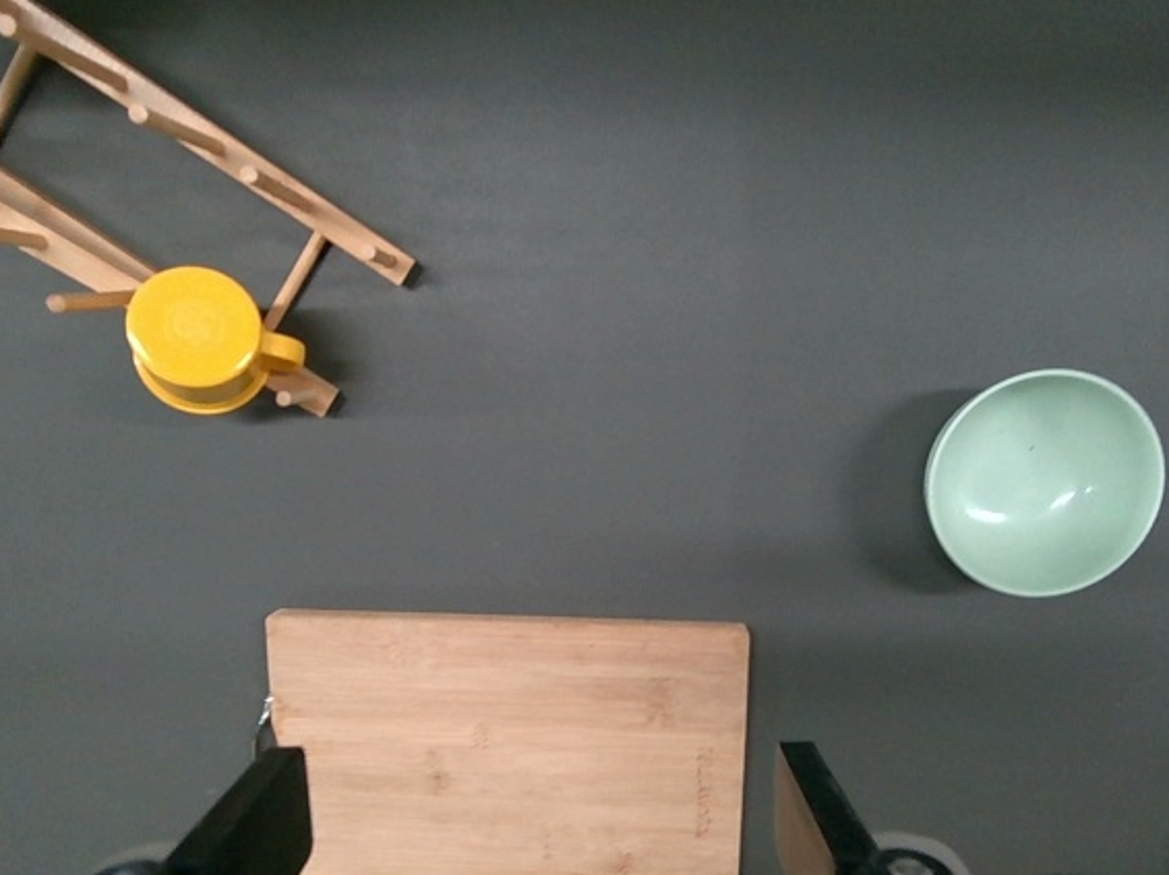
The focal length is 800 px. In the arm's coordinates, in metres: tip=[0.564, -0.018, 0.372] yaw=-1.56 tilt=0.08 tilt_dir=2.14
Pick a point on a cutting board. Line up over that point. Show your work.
Cutting board: pixel (522, 774)
Going straight down, the gripper lands at: (621, 510)
Error right in the picture ≈ -0.071 m
Error up in the picture ≈ -0.185 m
Picture right, in the arm's axes = (cos(yaw), sin(yaw)) = (cos(-1.56), sin(-1.56)) = (0.011, -1.000)
Picture up, in the arm's axes = (-sin(yaw), cos(yaw)) = (1.000, 0.011)
Move = error right × picture right + error up × picture up = -0.071 × (0.011, -1.000) + (-0.185) × (1.000, 0.011) = (-0.186, 0.069) m
New position = tip + move = (0.564, -0.018) + (-0.186, 0.069) = (0.378, 0.051) m
Length of the move = √((-0.186)² + 0.069²) = 0.198 m
Lined up before moving (within 0.02 m)? 0.198 ≥ 0.02, so no
